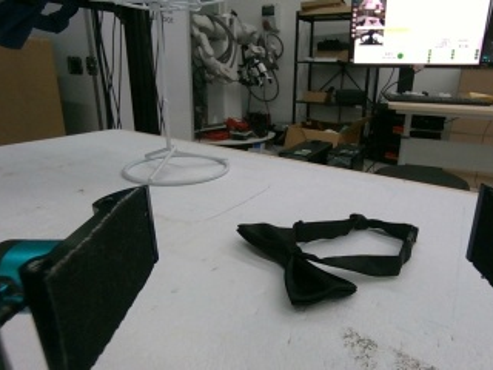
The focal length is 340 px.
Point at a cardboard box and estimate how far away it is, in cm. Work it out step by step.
Pixel: (333, 133)
Edges: (286, 137), (361, 130)
Apparent size = sqrt((361 - 286)^2 + (137 - 130)^2) = 75 px
True size: about 63.1 cm
Depth = focal length * true size / apparent size = 340 * 63.1 / 75 = 286.1 cm
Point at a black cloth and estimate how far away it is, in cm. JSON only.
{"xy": [313, 285], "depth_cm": 20.0}
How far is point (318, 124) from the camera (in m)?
2.96
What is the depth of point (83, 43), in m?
1.97
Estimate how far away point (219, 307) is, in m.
0.20
